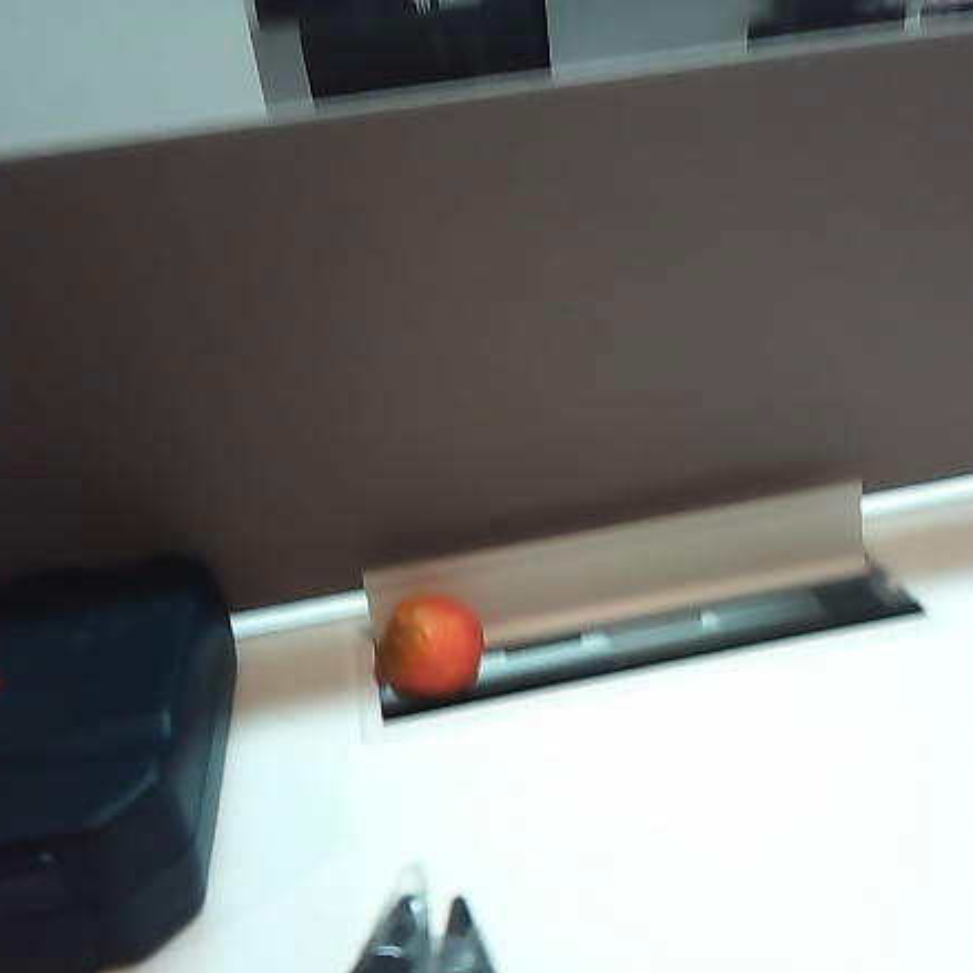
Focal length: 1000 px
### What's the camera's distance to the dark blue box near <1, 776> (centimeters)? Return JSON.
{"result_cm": 48.7}

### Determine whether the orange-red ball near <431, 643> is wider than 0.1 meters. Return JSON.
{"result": false}

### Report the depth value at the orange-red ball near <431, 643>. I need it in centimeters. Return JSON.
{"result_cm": 64.4}

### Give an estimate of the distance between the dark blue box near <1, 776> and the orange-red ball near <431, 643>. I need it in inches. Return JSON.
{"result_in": 9.9}

